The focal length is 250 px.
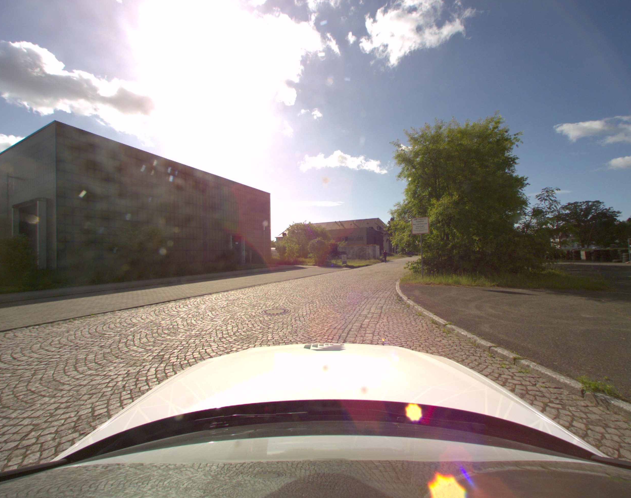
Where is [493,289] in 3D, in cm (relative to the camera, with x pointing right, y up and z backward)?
(617, -139, -844)

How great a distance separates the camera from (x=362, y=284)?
11.4 metres

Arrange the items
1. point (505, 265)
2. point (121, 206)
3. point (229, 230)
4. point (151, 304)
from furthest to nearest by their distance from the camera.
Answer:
point (229, 230)
point (121, 206)
point (505, 265)
point (151, 304)

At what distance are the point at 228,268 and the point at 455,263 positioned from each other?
16280mm

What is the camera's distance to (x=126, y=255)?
2026cm

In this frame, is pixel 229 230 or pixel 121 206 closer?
pixel 121 206

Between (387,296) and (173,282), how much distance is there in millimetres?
10995

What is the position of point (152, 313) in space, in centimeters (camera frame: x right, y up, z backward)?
(-413, -161, -636)

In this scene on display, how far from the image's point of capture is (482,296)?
7.24 metres

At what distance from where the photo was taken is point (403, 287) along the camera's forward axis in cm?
981

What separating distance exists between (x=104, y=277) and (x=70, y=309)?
7.52 meters

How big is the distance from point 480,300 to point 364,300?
316 centimetres

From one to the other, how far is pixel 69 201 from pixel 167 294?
580 inches

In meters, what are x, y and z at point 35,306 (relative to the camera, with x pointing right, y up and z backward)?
(-8.15, -1.65, -7.39)

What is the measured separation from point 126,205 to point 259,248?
16444 mm

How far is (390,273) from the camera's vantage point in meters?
17.5

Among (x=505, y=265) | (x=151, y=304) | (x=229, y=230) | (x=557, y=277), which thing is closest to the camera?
(x=151, y=304)

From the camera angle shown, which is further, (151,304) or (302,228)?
(302,228)

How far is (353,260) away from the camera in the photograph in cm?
3712

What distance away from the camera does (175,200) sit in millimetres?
24089

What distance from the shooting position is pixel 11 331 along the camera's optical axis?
5.05m

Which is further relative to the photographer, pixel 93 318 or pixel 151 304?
pixel 151 304

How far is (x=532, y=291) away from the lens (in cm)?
777
